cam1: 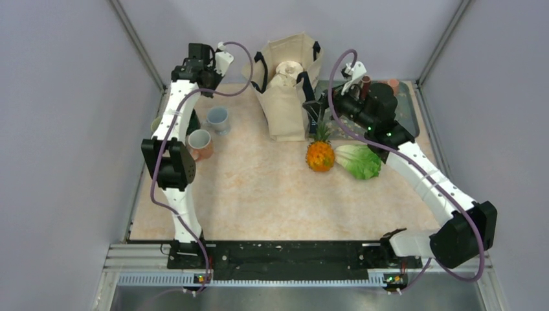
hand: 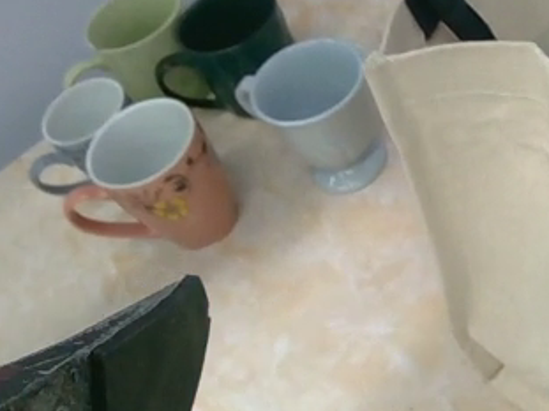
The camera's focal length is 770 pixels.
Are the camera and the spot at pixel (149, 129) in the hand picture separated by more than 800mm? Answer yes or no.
No
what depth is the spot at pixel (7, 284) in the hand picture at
About 692mm
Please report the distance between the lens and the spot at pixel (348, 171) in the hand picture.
About 607mm
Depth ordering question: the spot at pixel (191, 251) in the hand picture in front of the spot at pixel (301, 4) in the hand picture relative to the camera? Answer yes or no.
Yes
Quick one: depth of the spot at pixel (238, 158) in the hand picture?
About 679mm
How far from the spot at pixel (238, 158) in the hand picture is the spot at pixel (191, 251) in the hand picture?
About 95mm
